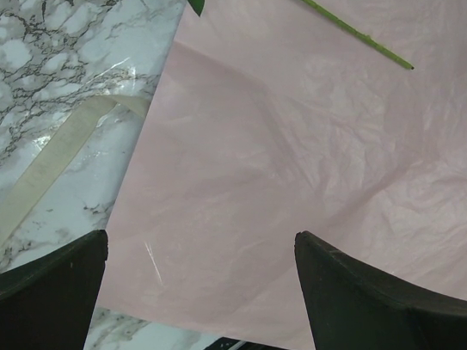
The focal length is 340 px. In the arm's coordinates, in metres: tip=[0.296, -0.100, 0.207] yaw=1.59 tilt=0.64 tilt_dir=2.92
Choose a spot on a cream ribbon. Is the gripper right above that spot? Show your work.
Cream ribbon: pixel (58, 153)
Spot straight below the gripper: (172, 167)
Offset right in the image ≈ -0.105 m
Offset up in the image ≈ 0.016 m
Image right, in the arm's axes = (cos(yaw), sin(yaw)) = (cos(1.59), sin(1.59)) = (-0.019, 1.000)
Image up, in the arm's axes = (-sin(yaw), cos(yaw)) = (-1.000, -0.019)
Move = offset right · image right + offset up · image up = -0.105 · (-0.019, 1.000) + 0.016 · (-1.000, -0.019) = (-0.014, -0.105) m
Target = tip + move = (0.296, -0.100) + (-0.014, -0.105) = (0.282, -0.205) m
Distance to move = √((-0.014)² + (-0.105)²) = 0.106 m
Lined up (within 0.02 m)? 0.106 ≥ 0.02, so no
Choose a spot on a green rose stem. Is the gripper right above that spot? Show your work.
Green rose stem: pixel (380, 49)
Spot straight below the gripper: (172, 167)
Offset right in the image ≈ 0.209 m
Offset up in the image ≈ 0.113 m
Image right, in the arm's axes = (cos(yaw), sin(yaw)) = (cos(1.59), sin(1.59)) = (-0.019, 1.000)
Image up, in the arm's axes = (-sin(yaw), cos(yaw)) = (-1.000, -0.019)
Move = offset right · image right + offset up · image up = 0.209 · (-0.019, 1.000) + 0.113 · (-1.000, -0.019) = (-0.117, 0.207) m
Target = tip + move = (0.296, -0.100) + (-0.117, 0.207) = (0.179, 0.107) m
Distance to move = √((-0.117)² + 0.207²) = 0.238 m
Lined up (within 0.02 m)? 0.238 ≥ 0.02, so no
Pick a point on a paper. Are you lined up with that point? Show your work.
Paper: pixel (285, 129)
Spot straight below the gripper: (172, 167)
Offset right in the image ≈ 0.115 m
Offset up in the image ≈ 0.035 m
Image right, in the arm's axes = (cos(yaw), sin(yaw)) = (cos(1.59), sin(1.59)) = (-0.019, 1.000)
Image up, in the arm's axes = (-sin(yaw), cos(yaw)) = (-1.000, -0.019)
Move = offset right · image right + offset up · image up = 0.115 · (-0.019, 1.000) + 0.035 · (-1.000, -0.019) = (-0.037, 0.114) m
Target = tip + move = (0.296, -0.100) + (-0.037, 0.114) = (0.259, 0.014) m
Distance to move = √((-0.037)² + 0.114²) = 0.120 m
Lined up (within 0.02 m)? 0.120 ≥ 0.02, so no
